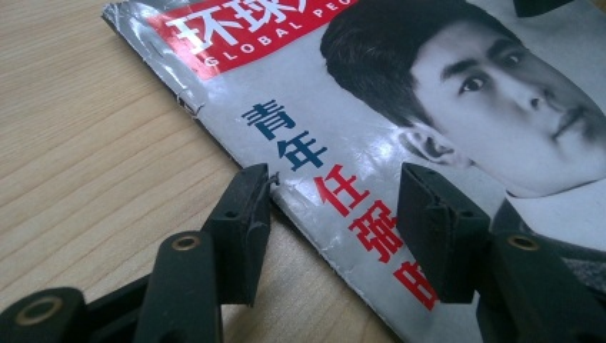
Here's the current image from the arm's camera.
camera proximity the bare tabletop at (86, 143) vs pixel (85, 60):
The bare tabletop at (86, 143)
